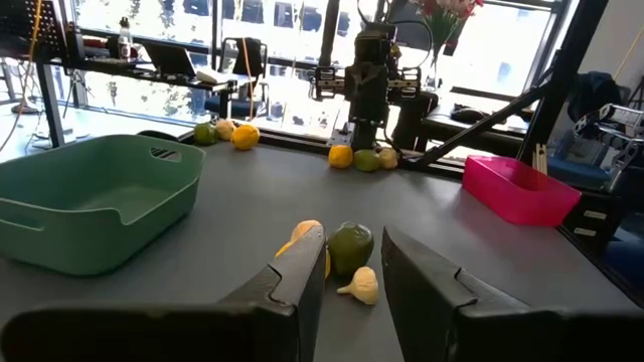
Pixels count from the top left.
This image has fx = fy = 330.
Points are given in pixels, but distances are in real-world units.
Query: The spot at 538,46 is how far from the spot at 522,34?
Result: The distance is about 178 mm.
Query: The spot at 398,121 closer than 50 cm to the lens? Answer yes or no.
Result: no
